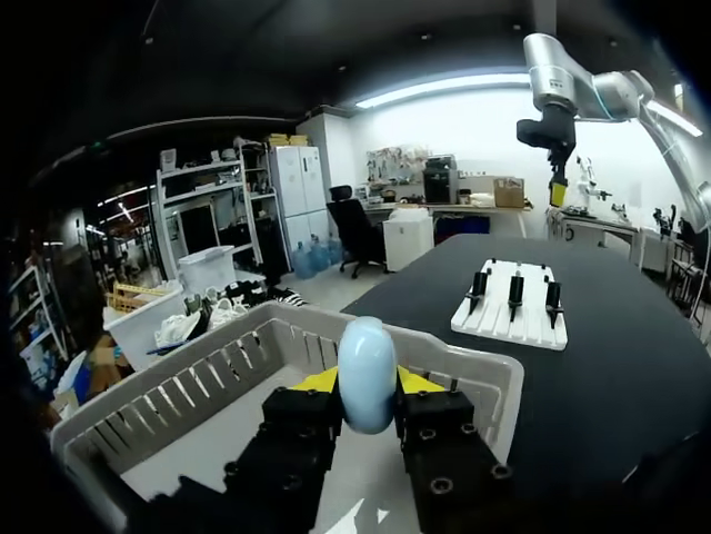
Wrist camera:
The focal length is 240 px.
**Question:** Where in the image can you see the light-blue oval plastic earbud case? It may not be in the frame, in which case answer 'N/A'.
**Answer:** [364, 356]

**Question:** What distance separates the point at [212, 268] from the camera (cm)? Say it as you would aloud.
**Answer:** One hundred five centimetres.

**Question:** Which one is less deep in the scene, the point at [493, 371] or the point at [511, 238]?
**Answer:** The point at [493, 371].

